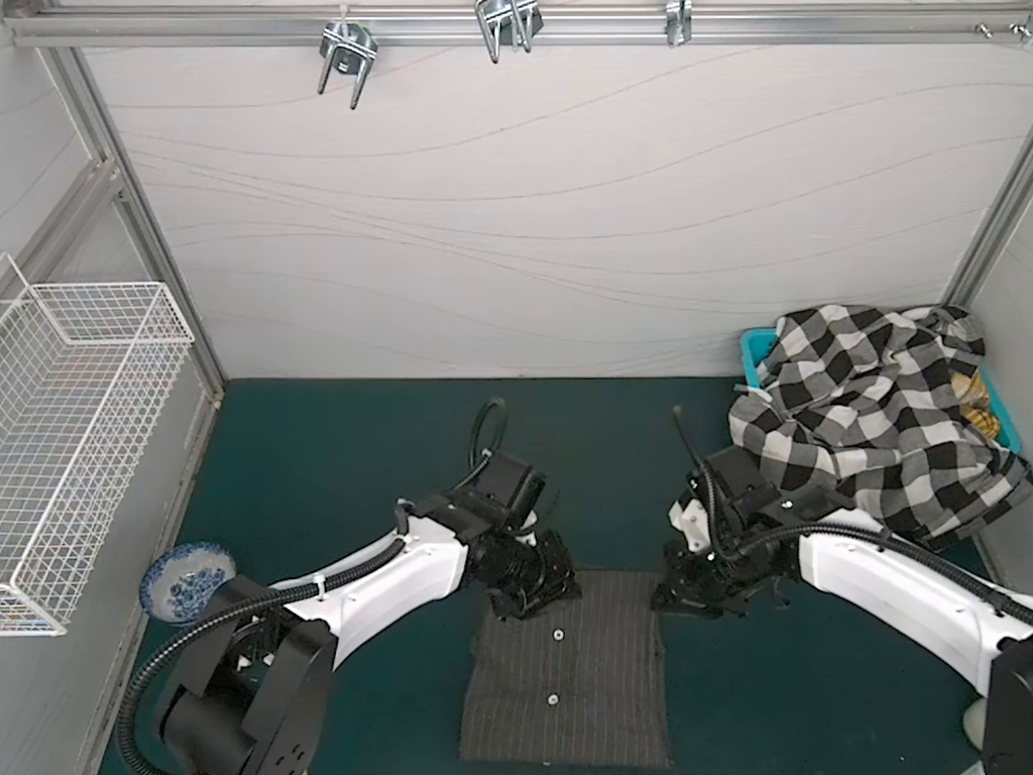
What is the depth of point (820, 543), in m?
0.595
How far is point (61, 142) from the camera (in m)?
0.894
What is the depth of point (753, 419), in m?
1.053
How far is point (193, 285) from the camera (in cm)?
112.8
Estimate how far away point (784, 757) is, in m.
0.856
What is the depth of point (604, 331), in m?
1.212
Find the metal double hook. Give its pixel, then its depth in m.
(505, 16), 0.792 m
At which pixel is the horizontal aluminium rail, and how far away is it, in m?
(1008, 21), 0.819 m
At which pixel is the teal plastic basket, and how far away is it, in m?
(756, 343), 1.169 m
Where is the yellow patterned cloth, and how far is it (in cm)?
(969, 391), 108.0 cm
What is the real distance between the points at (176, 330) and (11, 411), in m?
0.176
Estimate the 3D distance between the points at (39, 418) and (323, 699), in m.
0.503
